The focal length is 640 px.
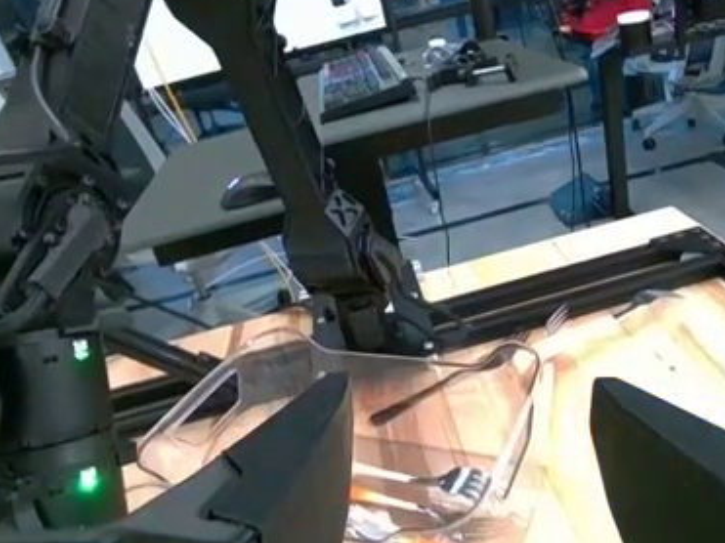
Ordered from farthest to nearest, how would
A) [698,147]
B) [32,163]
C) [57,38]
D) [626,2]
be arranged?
[698,147] > [626,2] > [57,38] > [32,163]

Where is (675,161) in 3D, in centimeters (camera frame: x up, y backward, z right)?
(55.8, -305.4, 157.9)

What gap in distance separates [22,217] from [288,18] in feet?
9.664

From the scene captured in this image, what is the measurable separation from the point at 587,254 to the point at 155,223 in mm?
688

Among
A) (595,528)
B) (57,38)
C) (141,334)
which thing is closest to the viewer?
(57,38)

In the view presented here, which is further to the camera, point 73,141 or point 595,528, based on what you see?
point 595,528

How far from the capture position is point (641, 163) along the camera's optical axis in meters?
3.129

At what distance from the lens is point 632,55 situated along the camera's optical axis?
2.151 m

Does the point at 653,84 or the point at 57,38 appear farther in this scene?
the point at 653,84

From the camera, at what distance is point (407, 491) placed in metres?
0.470

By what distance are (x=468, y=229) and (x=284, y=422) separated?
287.1 cm

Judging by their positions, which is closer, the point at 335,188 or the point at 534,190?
the point at 335,188

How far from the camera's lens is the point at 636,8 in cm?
222.7

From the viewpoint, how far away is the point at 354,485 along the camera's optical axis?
1.620 ft

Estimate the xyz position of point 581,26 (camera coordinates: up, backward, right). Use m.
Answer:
(0.954, -2.405, 0.854)

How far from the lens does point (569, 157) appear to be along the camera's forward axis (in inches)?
134.47

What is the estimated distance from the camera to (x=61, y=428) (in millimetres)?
296

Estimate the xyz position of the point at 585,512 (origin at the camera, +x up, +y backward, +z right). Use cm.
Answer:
(-16.6, -41.6, 15.3)

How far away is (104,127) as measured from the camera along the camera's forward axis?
13.47 inches

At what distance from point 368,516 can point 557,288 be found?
33.0 centimetres

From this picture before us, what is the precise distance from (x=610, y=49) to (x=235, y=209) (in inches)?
70.09

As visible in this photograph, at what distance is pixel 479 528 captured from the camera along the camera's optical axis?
427mm

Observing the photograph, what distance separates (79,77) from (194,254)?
717 mm
